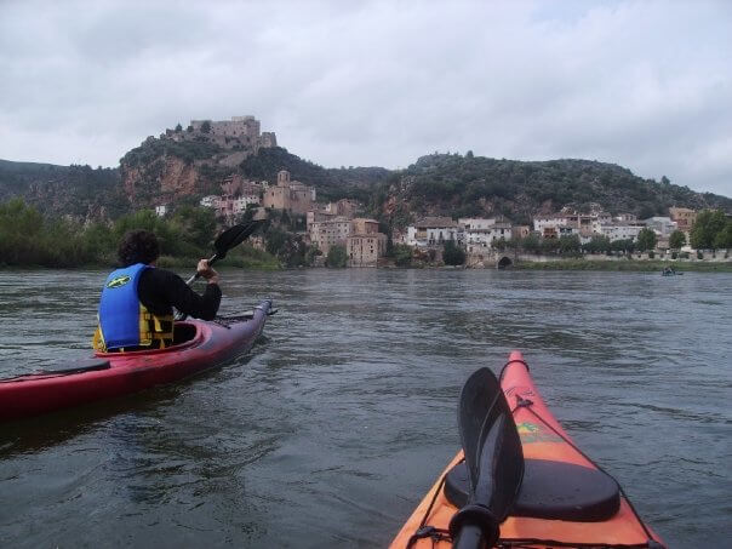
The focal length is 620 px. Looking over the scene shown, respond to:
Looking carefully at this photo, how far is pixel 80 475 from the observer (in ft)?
13.8

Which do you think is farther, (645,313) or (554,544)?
(645,313)

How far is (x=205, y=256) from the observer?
2579 inches

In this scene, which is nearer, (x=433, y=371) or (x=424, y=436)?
(x=424, y=436)

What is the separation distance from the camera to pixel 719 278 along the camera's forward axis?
52281 mm

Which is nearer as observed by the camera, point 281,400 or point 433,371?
point 281,400

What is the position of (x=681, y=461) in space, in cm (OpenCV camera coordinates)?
(240, 142, 475)

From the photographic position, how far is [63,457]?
4551 millimetres

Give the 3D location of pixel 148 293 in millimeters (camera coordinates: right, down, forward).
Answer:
(-2174, 194, 6242)

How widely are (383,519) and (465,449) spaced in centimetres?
137

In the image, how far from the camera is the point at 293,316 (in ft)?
51.1

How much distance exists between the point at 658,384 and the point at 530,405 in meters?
4.54

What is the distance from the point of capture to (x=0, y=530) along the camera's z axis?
3344 mm

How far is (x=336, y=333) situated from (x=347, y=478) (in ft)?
26.2

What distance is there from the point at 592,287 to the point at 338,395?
3070 cm

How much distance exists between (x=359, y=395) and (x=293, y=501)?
2968 millimetres

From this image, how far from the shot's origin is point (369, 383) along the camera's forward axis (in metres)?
7.47

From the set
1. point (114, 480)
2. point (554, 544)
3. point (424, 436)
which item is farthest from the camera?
point (424, 436)

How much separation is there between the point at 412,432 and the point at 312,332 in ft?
23.4

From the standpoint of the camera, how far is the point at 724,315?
689 inches

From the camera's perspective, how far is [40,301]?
18.2 m

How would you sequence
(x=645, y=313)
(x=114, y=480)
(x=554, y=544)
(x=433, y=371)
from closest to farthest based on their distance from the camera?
1. (x=554, y=544)
2. (x=114, y=480)
3. (x=433, y=371)
4. (x=645, y=313)

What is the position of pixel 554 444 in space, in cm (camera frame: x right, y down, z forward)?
(100, 90, 331)
